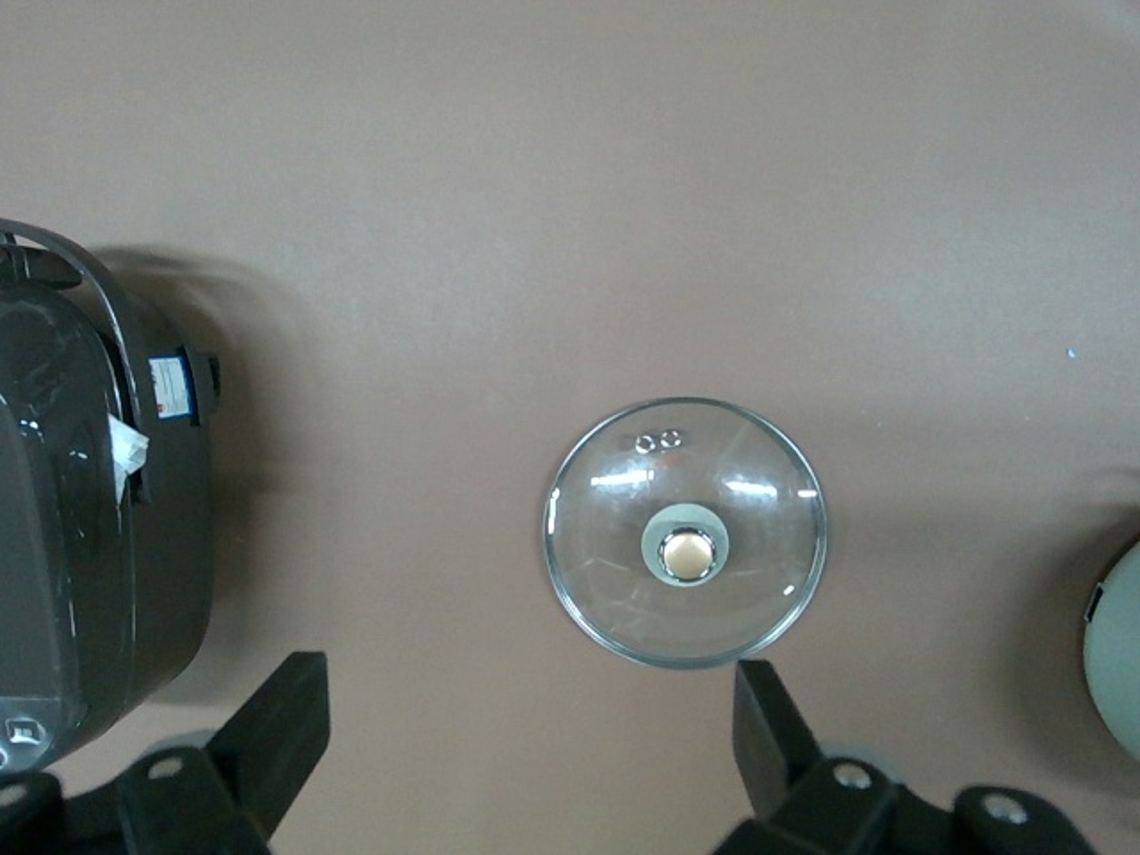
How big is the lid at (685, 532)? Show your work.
Actual span ≈ 24.0 cm
Opposite edges: (545, 532), (825, 532)
Span in the image = 825 − 545 = 280 px
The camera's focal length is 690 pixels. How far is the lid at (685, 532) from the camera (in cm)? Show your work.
Distance = focal length × actual span ÷ span in the image = 690 × 24.0 ÷ 280 = 59.1 cm
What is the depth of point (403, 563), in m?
0.620
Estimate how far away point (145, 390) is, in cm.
47.2
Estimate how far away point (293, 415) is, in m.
0.609
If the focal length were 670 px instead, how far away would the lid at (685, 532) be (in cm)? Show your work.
Distance = focal length × actual span ÷ span in the image = 670 × 24.0 ÷ 280 = 57.4 cm
